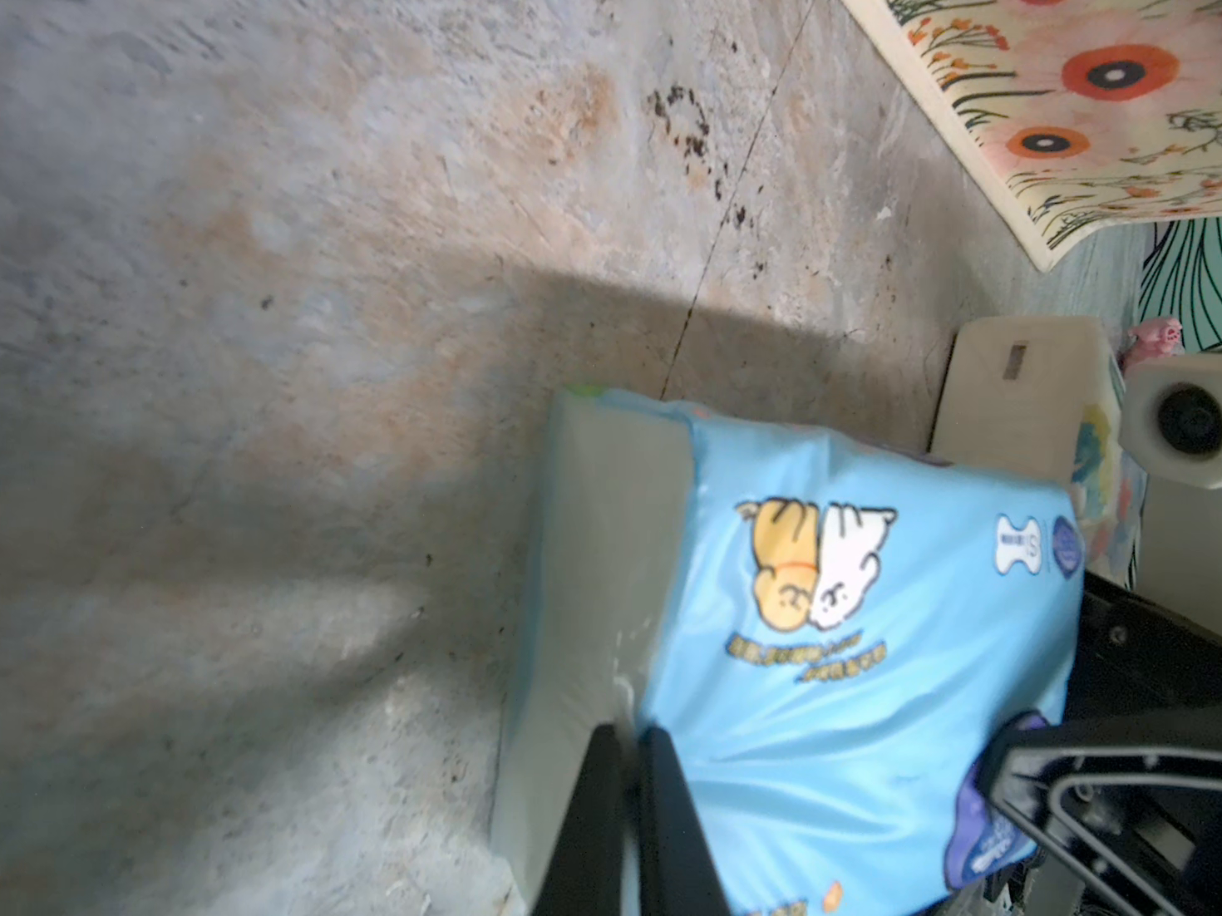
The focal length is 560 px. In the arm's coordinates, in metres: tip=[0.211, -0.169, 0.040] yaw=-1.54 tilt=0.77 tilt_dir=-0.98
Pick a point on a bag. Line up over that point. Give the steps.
Bag: pixel (1087, 72)
Spot straight below the gripper: (534, 673)
Gap right in the picture ≈ 0.190 m
Gap up in the picture ≈ 0.153 m
Picture right, in the arm's axes = (cos(yaw), sin(yaw)) = (cos(-1.54), sin(-1.54)) = (0.031, -1.000)
Picture up, in the arm's axes = (-sin(yaw), cos(yaw)) = (1.000, 0.031)
Move = gap right × picture right + gap up × picture up = 0.190 × (0.031, -1.000) + 0.153 × (1.000, 0.031) = (0.159, -0.185) m
Goal = tip + move = (0.211, -0.169) + (0.159, -0.185) = (0.370, -0.354) m
Length of the move = √(0.159² + (-0.185)²) = 0.244 m
Already lined up (within 0.02 m)? 0.244 ≥ 0.02, so no
